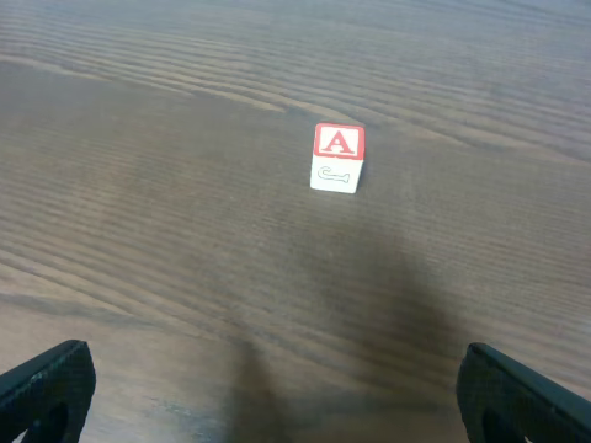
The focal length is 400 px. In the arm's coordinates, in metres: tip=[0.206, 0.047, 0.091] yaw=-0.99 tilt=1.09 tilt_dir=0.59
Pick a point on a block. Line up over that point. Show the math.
Block: at (339, 140)
Spot straight below the gripper: (270, 434)
Offset right in the image ≈ 0.040 m
Offset up in the image ≈ 0.156 m
Image right, in the arm's axes = (cos(yaw), sin(yaw)) = (cos(-0.99), sin(-0.99)) = (0.549, -0.836)
Image up, in the arm's axes = (-sin(yaw), cos(yaw)) = (0.836, 0.549)
Move = offset right * image right + offset up * image up = 0.040 * (0.549, -0.836) + 0.156 * (0.836, 0.549) = (0.152, 0.052) m
Goal = tip + move = (0.206, 0.047) + (0.152, 0.052) = (0.358, 0.099) m
Distance to move = sqrt(0.152^2 + 0.052^2) = 0.161 m
Lined up to begin with (within 0.02 m)? 0.161 >= 0.02, so no
